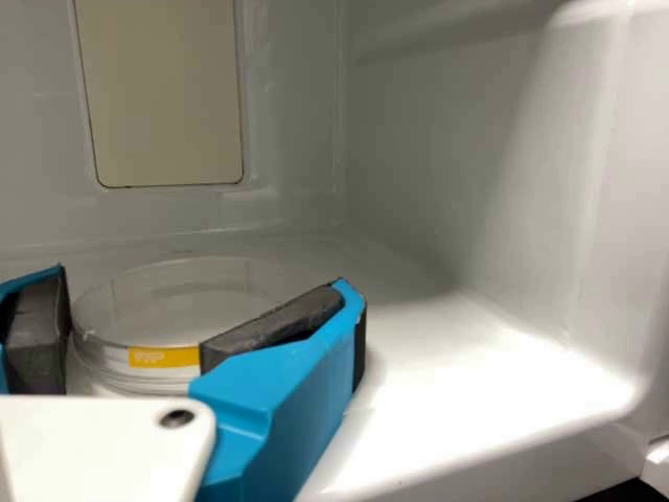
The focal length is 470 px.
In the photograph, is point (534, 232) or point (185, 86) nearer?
point (534, 232)

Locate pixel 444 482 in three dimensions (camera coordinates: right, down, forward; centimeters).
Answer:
(3.2, 6.6, 13.2)

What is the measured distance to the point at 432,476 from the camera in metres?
0.130

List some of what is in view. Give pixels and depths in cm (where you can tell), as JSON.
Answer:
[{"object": "clear petri dish", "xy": [168, 315]}, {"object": "incubator", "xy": [491, 346], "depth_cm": 18.9}]

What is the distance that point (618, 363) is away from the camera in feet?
0.530

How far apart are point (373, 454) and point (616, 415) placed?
8.3cm

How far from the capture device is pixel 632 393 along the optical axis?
156 mm

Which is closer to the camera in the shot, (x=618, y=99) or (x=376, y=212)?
(x=618, y=99)

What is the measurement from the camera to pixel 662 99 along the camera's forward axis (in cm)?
13.7

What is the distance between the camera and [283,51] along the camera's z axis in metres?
0.338

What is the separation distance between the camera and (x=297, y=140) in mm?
358

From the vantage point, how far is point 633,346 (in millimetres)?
156

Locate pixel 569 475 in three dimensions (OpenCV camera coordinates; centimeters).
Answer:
(7.7, 7.3, 15.2)

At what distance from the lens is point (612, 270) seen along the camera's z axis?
0.160 meters

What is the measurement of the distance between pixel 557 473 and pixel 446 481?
0.142 ft

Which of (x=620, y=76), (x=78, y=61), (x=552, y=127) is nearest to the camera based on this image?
(x=620, y=76)

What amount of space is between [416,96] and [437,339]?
14.6cm

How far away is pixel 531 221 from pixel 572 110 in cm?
4.6
